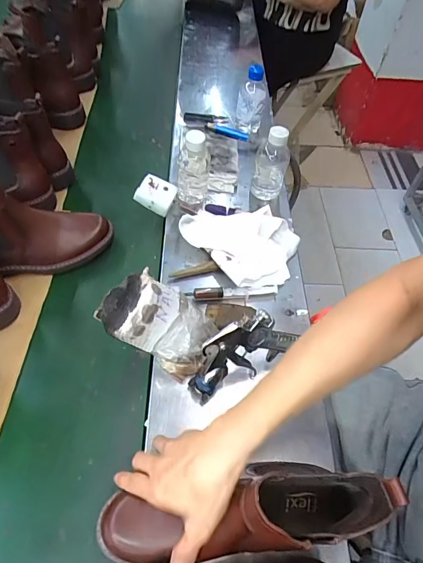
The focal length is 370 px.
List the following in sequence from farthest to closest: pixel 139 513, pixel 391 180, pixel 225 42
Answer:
pixel 391 180
pixel 225 42
pixel 139 513

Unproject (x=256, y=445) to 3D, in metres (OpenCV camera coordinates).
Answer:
(0.038, 0.137, 0.314)

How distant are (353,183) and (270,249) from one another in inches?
72.72

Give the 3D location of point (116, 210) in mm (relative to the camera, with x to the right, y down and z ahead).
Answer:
(-177, -133, 700)

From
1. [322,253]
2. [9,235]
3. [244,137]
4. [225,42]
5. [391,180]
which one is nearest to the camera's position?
[9,235]

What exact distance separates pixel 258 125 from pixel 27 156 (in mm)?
472

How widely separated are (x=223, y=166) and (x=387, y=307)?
499 millimetres

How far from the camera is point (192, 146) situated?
596mm

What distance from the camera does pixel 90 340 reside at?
0.551 meters

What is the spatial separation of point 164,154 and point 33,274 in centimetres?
40.0

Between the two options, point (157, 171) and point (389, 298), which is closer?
point (389, 298)

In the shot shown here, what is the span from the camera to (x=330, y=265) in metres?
1.653

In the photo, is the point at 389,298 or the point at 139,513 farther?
the point at 139,513

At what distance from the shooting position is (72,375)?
52.2 centimetres

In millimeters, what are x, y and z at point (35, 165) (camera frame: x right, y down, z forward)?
(-305, -201, 650)

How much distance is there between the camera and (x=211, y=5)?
48.52 inches

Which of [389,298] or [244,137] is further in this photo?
[244,137]

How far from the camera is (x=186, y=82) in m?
0.944

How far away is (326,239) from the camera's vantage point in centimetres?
172.5

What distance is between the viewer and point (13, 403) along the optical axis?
0.497m

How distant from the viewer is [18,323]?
559 mm

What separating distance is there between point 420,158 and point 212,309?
2.232 metres

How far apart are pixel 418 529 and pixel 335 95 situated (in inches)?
93.65
